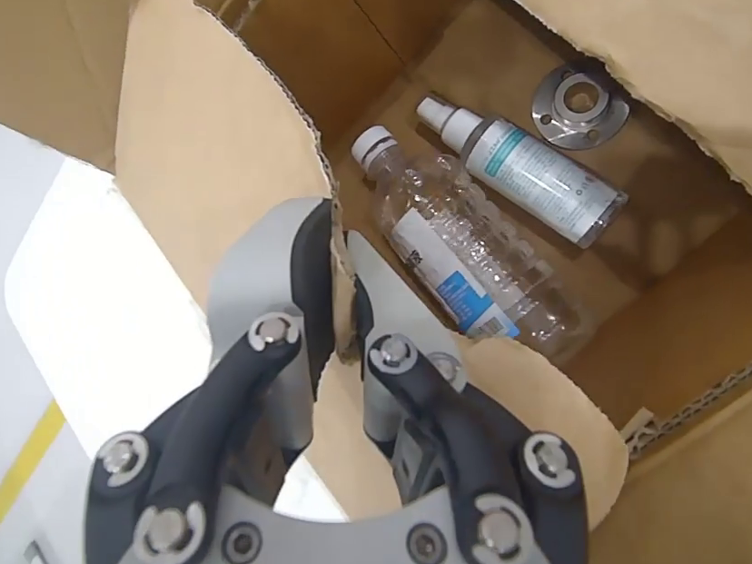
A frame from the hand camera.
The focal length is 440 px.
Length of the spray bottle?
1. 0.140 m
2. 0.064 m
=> 1
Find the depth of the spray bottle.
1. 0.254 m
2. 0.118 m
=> 1
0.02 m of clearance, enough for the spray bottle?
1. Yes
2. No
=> 2
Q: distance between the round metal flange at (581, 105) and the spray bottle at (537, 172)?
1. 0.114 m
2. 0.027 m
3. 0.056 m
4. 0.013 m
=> 3
